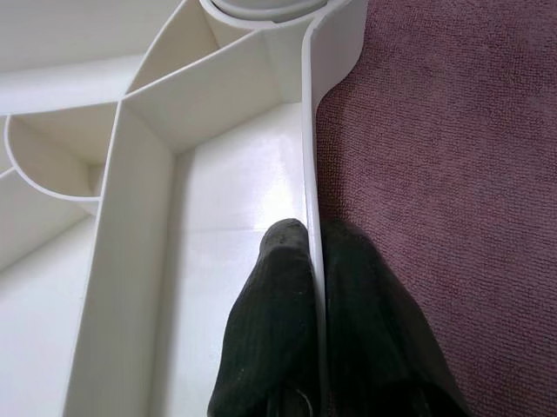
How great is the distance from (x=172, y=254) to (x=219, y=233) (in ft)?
0.07

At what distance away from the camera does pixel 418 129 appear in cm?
14.4

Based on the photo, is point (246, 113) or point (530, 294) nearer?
point (530, 294)

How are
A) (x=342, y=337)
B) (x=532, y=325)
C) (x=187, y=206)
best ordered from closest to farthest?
(x=342, y=337) < (x=532, y=325) < (x=187, y=206)

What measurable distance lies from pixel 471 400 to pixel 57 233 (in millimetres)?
178

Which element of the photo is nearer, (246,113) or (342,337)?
(342,337)

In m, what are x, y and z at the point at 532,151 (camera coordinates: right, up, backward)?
(0.092, 0.021, -0.129)

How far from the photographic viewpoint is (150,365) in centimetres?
12.7

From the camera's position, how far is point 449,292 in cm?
11.6

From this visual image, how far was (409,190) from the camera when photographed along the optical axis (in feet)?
0.44

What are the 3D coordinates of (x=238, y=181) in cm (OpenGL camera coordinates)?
(-1.7, 1.2, -14.6)

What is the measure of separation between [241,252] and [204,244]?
0.65 inches

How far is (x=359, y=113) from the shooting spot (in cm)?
15.4

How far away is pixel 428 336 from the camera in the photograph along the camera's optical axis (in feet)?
0.20

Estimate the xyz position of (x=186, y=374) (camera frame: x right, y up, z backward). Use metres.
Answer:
(-0.033, -0.059, -0.125)

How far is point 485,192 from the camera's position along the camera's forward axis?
0.13 meters

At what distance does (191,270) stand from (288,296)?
0.08 metres

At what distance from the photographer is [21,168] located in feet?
0.45

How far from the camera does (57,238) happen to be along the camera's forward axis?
0.17 meters

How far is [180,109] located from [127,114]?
2.0cm

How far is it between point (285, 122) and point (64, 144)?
0.10 m

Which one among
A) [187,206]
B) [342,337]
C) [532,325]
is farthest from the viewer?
[187,206]

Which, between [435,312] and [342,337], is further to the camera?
[435,312]
